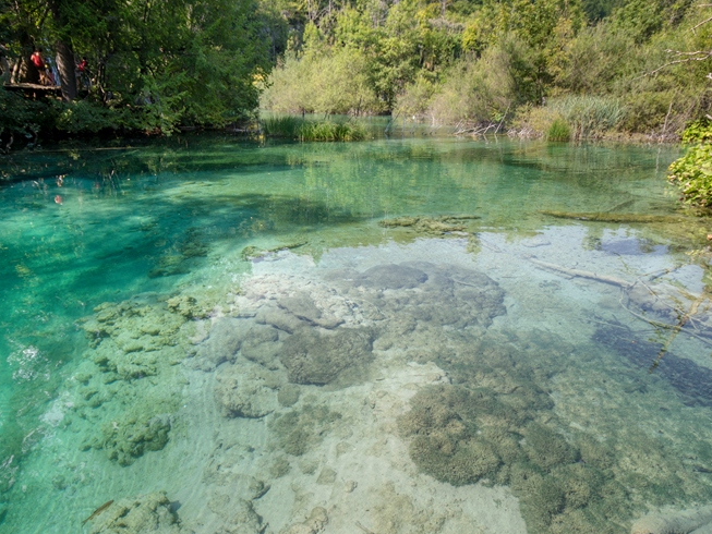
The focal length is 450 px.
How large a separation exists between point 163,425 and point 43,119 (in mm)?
14624

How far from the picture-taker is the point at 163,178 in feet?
32.1

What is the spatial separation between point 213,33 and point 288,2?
3664 centimetres

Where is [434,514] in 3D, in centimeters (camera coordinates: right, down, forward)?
(35, 112, 204)

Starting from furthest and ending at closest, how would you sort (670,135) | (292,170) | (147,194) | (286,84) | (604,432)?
(286,84), (670,135), (292,170), (147,194), (604,432)

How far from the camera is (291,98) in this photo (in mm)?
31887

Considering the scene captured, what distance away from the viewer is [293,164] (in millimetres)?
12066

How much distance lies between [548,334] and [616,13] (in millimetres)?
38311

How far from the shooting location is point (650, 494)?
2178 millimetres

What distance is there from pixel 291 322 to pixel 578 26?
2728 cm

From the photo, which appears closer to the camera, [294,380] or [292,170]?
[294,380]

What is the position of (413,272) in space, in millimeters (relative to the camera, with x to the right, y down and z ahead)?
(592, 62, 4704)

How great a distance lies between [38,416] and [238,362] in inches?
47.5

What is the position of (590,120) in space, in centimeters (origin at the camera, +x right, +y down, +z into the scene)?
(974, -613, 1919)

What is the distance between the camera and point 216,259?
499 cm

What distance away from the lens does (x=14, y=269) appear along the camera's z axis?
14.6ft

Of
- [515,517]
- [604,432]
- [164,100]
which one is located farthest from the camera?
[164,100]

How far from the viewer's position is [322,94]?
30108 millimetres

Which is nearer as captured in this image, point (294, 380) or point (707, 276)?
point (294, 380)

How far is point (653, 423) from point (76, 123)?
15737mm

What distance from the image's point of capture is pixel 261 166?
1165 cm

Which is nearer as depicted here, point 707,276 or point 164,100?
point 707,276

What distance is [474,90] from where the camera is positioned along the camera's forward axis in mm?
22483
